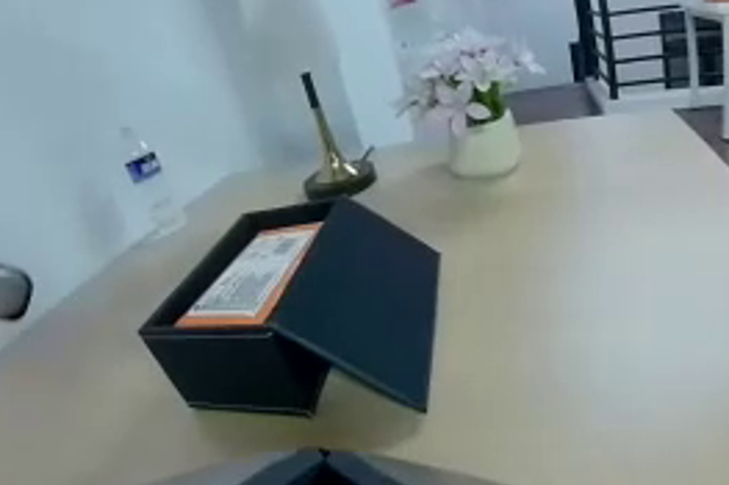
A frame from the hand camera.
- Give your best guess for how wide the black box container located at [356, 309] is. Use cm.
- approximately 23cm
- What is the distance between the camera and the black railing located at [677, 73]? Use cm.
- approximately 293cm
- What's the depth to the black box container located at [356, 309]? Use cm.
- approximately 31cm
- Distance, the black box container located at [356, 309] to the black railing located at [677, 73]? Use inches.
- approximately 167in
